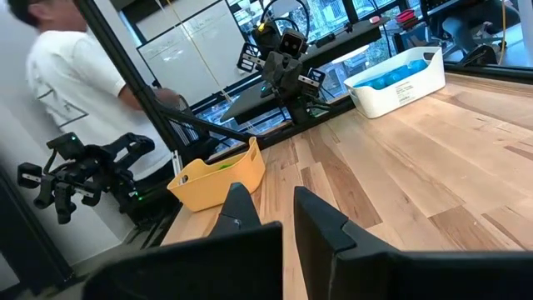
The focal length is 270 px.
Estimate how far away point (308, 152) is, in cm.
61.1
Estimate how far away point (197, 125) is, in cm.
75.5
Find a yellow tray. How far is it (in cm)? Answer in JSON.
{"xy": [202, 192], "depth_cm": 56.3}
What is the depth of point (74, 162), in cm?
72.0
